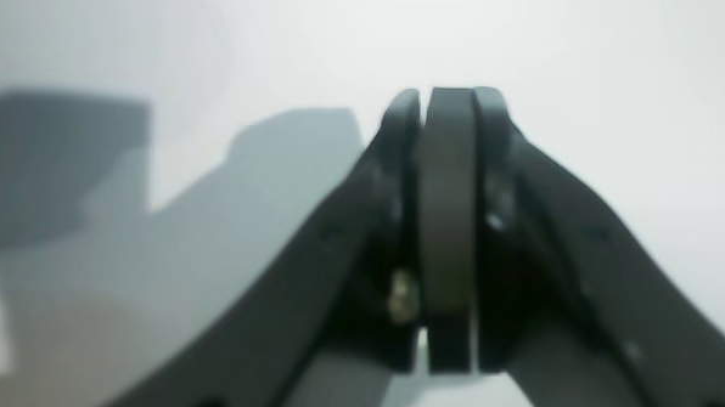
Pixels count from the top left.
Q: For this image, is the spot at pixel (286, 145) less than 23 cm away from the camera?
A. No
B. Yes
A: B
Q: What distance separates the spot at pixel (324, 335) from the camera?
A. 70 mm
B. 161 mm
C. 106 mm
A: A
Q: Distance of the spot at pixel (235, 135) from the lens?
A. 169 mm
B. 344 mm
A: A
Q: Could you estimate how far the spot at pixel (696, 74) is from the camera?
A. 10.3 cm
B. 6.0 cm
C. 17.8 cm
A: C
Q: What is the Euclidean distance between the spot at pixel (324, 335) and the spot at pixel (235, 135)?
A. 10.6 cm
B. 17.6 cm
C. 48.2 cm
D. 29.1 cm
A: A
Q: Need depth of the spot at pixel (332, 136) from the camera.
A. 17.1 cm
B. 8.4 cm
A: A
